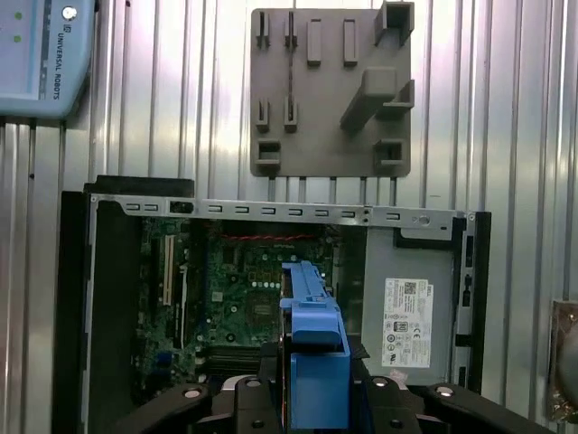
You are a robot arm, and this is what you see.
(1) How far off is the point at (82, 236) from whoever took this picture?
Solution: 297 mm
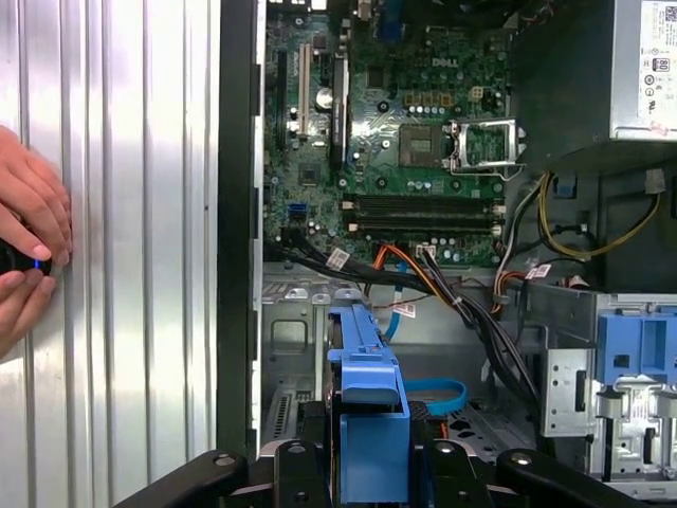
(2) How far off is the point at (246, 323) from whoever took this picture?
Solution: 258 mm
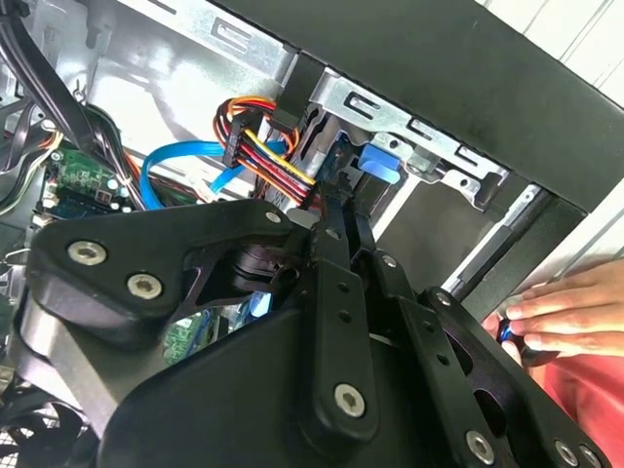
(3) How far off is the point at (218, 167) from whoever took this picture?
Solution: 316 mm
